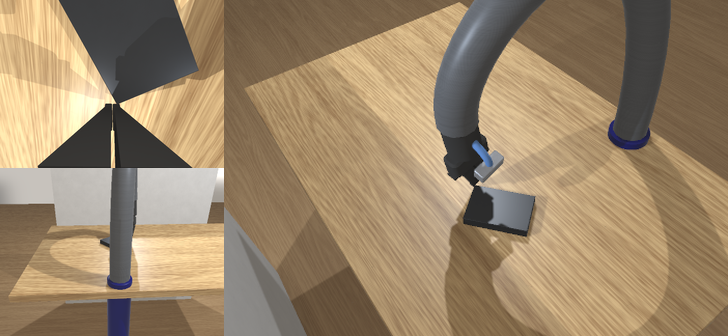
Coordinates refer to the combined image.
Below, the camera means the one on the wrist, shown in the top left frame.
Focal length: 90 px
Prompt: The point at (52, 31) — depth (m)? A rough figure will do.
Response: 0.11 m

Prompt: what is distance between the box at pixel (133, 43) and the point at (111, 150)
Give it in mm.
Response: 165 mm

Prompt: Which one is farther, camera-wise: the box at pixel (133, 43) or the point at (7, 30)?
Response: The point at (7, 30)

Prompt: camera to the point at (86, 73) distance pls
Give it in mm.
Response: 120 mm

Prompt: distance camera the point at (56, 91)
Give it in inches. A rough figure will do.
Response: 5 in

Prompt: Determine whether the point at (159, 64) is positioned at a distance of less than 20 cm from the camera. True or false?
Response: True

